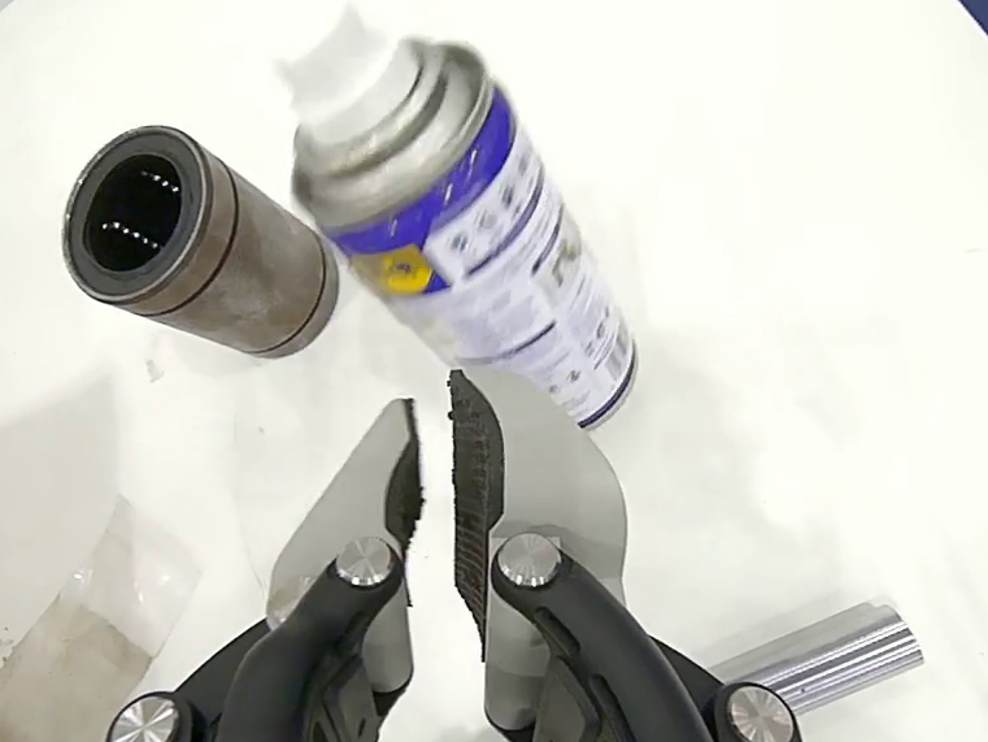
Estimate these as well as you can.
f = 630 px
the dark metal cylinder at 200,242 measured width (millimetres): 48
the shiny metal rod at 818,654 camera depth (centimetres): 16.0
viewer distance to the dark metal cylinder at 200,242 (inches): 6.4
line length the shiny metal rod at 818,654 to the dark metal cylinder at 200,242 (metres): 0.193
